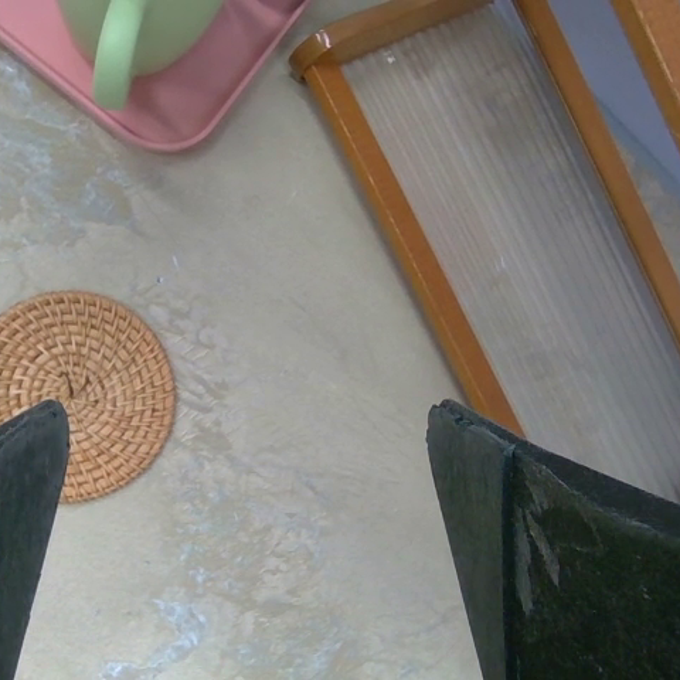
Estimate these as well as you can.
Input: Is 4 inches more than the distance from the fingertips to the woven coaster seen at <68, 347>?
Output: no
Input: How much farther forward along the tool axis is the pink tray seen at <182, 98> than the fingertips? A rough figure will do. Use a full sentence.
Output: The forward distance from the fingertips along the tool axis to the pink tray seen at <182, 98> is 22 centimetres.
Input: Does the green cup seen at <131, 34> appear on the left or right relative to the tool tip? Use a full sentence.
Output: The green cup seen at <131, 34> lies to the gripper's left.
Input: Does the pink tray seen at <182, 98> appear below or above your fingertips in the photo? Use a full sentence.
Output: In the photo, the pink tray seen at <182, 98> is above the fingertips.
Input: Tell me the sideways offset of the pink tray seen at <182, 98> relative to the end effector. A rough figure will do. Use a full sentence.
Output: The off-center distance of the pink tray seen at <182, 98> from the gripper centerline is 4 centimetres to the left.
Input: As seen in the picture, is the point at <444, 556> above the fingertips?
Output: No.
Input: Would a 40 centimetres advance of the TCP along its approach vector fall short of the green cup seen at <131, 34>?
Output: no
